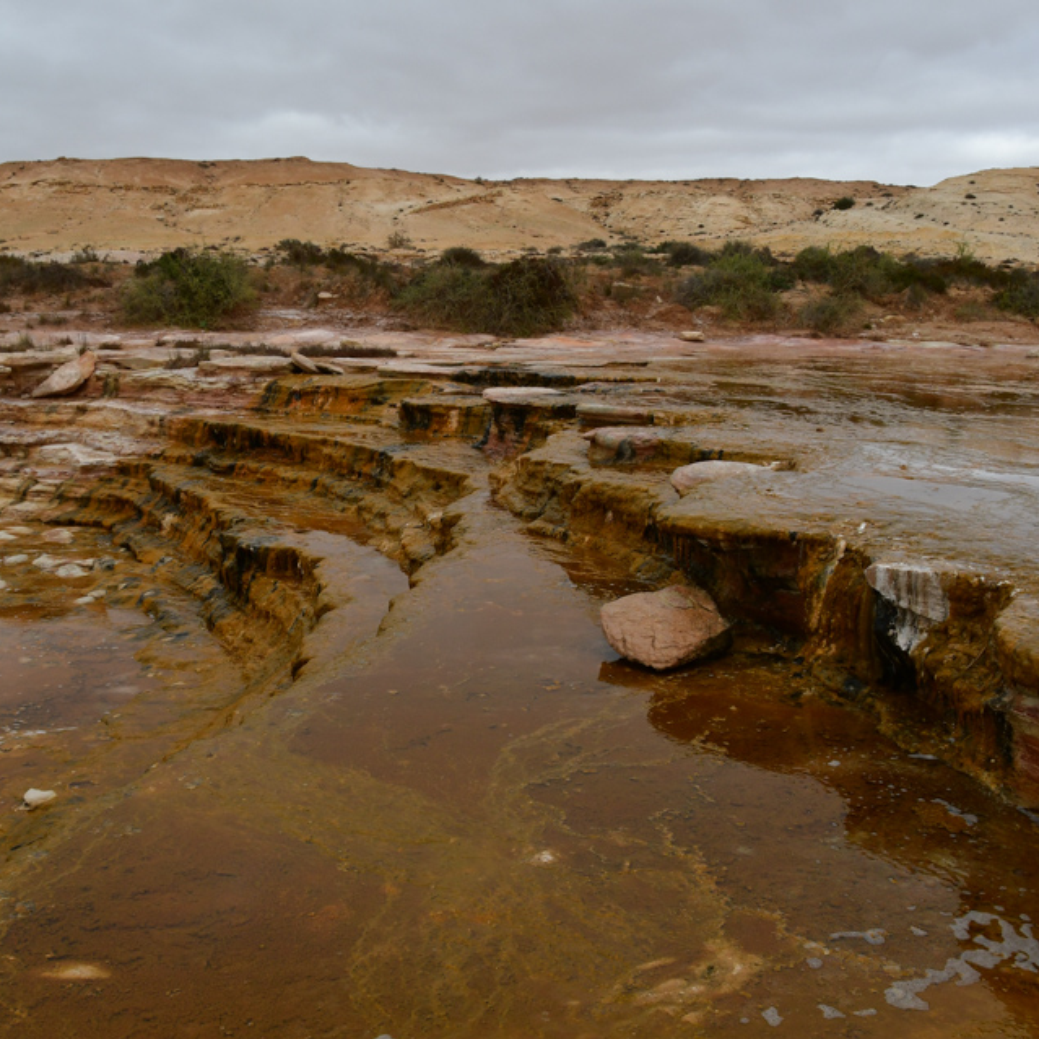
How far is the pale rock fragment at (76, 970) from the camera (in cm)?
241.2
